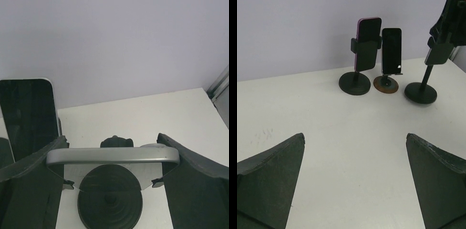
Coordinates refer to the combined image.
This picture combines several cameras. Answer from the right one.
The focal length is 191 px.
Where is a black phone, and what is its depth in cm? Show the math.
Position in the image: (392, 44)
Opposite edges: (391, 28), (391, 74)
Apparent size = 74 - 28 = 46 px
True size: about 14.2 cm
Distance from the camera = focal length * true size / apparent size = 191 * 14.2 / 46 = 59.0 cm
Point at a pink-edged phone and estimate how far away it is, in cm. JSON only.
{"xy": [367, 42], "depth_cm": 50.6}
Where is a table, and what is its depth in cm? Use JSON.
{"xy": [322, 117], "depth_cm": 55.4}
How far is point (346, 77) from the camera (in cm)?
66.5
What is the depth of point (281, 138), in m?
0.489
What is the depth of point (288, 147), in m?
0.116
